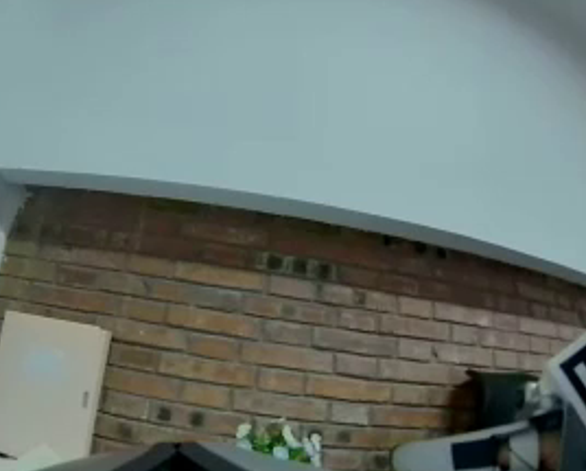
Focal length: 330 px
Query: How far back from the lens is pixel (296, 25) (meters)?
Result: It's about 0.983 meters away.
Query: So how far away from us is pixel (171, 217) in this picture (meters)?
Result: About 0.811 meters.
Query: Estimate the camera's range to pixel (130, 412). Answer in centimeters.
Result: Its depth is about 61.4 centimeters.
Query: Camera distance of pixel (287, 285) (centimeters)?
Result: Roughly 84.3 centimeters from the viewpoint.
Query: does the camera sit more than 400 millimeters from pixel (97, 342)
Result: Yes
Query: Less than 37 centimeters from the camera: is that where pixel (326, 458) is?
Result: No
